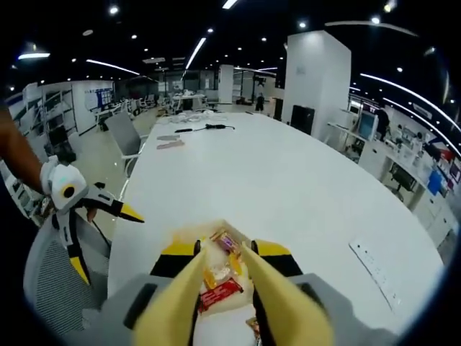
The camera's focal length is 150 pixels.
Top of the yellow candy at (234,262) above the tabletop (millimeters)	28
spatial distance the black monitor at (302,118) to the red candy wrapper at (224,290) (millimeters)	2747
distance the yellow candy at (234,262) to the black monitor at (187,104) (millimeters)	5315
